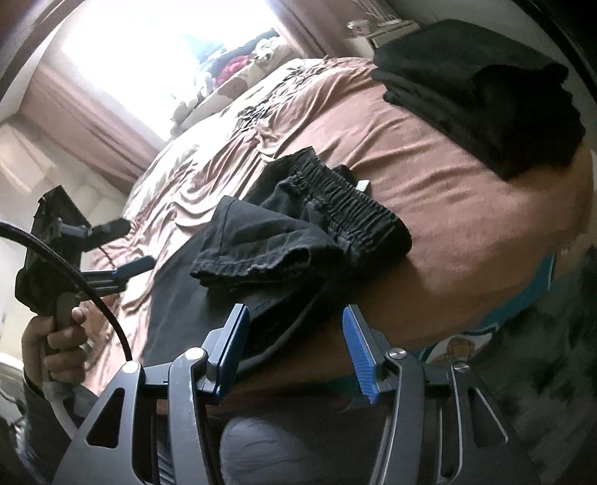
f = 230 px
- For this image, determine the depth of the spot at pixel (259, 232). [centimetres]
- 25 centimeters
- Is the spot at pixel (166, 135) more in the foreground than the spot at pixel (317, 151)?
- Nope
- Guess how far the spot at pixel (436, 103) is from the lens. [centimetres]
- 20 centimeters
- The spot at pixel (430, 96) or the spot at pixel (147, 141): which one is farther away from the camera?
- The spot at pixel (147, 141)
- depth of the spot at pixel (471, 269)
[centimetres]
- 15 centimeters
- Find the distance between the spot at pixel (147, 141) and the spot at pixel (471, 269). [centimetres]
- 201 centimeters
